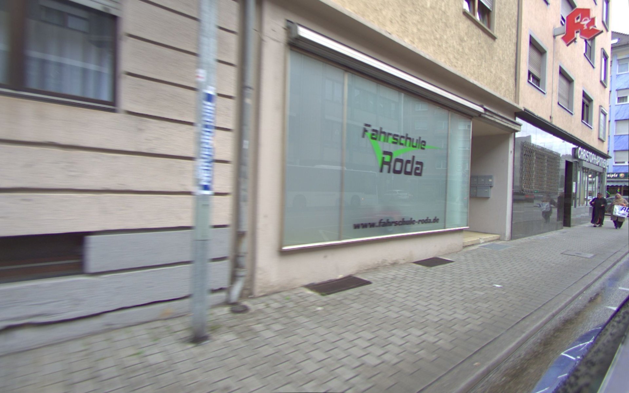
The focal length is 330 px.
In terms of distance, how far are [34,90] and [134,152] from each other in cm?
93

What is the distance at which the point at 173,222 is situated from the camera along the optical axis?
11.1 ft

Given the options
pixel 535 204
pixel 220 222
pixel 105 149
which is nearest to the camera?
pixel 105 149

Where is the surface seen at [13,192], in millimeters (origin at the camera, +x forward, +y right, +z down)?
(2568, -2341, 0)

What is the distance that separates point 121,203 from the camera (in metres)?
3.07

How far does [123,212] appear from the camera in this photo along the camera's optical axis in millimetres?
3079

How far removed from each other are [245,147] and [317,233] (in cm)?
207

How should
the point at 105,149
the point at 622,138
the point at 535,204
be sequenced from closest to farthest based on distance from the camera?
the point at 105,149, the point at 535,204, the point at 622,138

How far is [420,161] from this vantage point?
629 cm

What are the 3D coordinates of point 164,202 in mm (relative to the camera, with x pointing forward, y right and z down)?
(3325, -1488, 97)

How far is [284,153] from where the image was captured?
167 inches

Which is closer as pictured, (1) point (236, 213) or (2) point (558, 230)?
(1) point (236, 213)

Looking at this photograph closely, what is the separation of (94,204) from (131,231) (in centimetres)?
42

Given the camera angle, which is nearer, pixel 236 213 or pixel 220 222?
pixel 220 222

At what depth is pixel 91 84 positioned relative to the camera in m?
3.38

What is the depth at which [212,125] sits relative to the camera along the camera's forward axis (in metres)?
3.04

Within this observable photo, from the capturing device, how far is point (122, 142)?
306 centimetres

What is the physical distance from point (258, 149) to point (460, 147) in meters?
5.44

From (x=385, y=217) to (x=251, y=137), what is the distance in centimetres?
286

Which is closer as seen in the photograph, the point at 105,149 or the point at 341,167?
the point at 105,149

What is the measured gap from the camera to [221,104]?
3655mm

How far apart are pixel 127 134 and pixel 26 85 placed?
3.10ft

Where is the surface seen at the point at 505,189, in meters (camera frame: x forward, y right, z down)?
(9.64, 5.78, -0.11)
